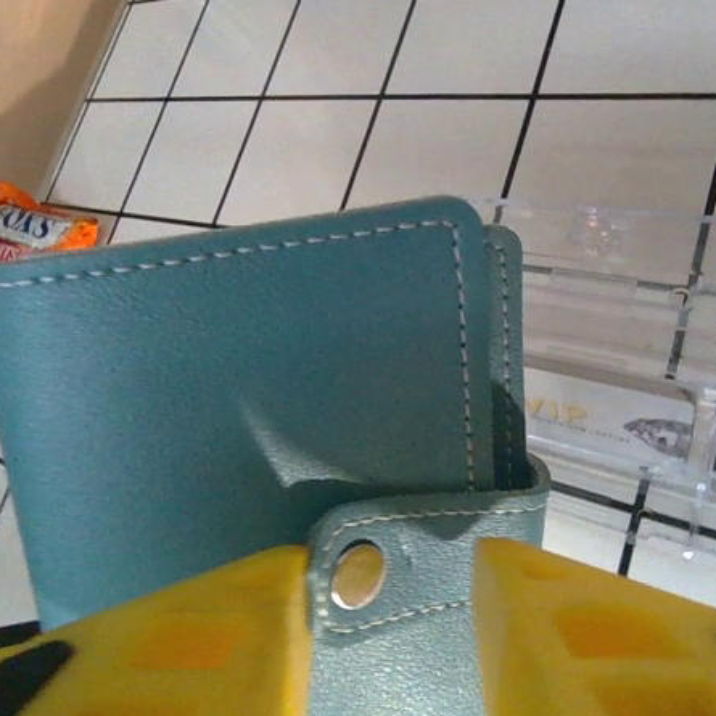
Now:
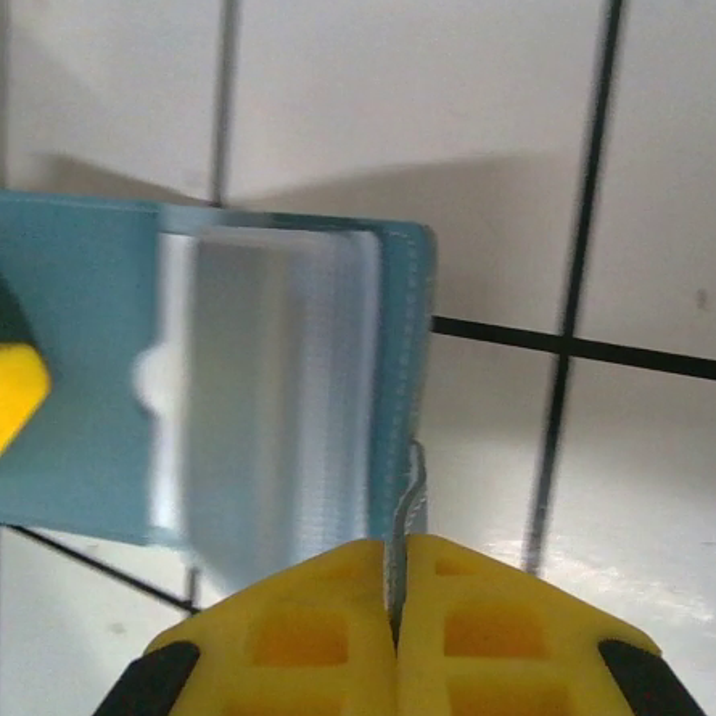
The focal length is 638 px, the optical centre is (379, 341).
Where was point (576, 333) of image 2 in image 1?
out of view
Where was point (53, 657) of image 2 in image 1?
out of view
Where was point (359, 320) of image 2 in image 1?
out of view
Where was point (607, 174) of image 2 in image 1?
out of view
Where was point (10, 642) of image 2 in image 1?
out of view
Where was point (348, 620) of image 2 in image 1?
on the gripper
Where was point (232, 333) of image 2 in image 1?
out of view
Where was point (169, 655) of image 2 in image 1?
on the gripper
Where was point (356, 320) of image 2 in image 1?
out of view
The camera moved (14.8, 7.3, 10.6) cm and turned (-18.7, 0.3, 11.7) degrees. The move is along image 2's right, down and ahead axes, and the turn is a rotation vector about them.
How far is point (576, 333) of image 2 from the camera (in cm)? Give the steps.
Match in image 1: out of view, so can't triangulate
Depth ≈ 13.5 cm
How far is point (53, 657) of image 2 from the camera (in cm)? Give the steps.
Match in image 1: out of view, so can't triangulate
Depth ≈ 22.9 cm
